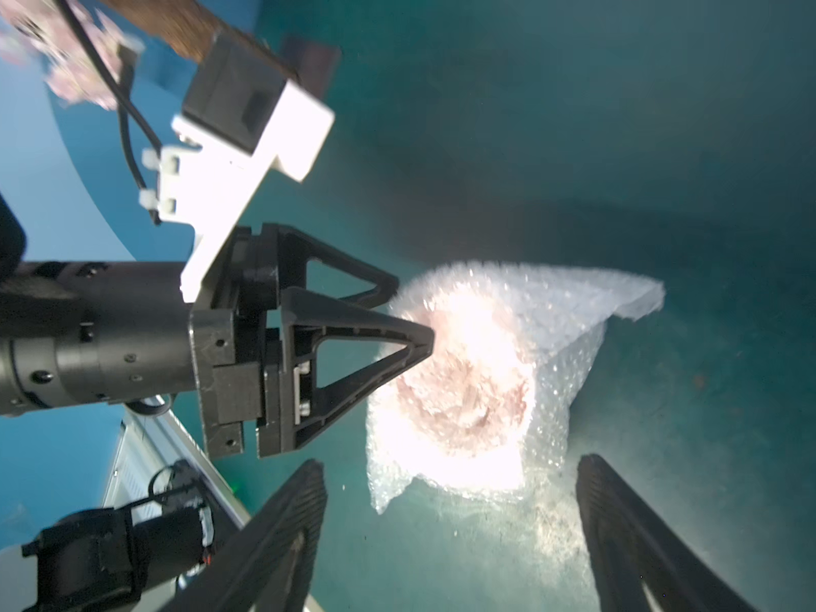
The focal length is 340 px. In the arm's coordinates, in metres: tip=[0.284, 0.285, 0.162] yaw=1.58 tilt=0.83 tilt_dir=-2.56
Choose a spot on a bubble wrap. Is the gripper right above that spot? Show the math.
Bubble wrap: pixel (467, 422)
Where the gripper would land: (522, 450)
Gap right in the picture ≈ -0.028 m
Gap up in the picture ≈ 0.009 m
Picture right, in the arm's axes = (cos(yaw), sin(yaw)) = (cos(1.58), sin(1.58)) = (-0.009, 1.000)
Picture up, in the arm's axes = (-sin(yaw), cos(yaw)) = (-1.000, -0.009)
Move = gap right * picture right + gap up * picture up = -0.028 * (-0.009, 1.000) + 0.009 * (-1.000, -0.009) = (-0.009, -0.028) m
New position = tip + move = (0.284, 0.285) + (-0.009, -0.028) = (0.275, 0.257) m
Length of the move = sqrt((-0.009)^2 + (-0.028)^2) = 0.029 m
Lined up (within 0.02 m)? 0.029 >= 0.02, so no
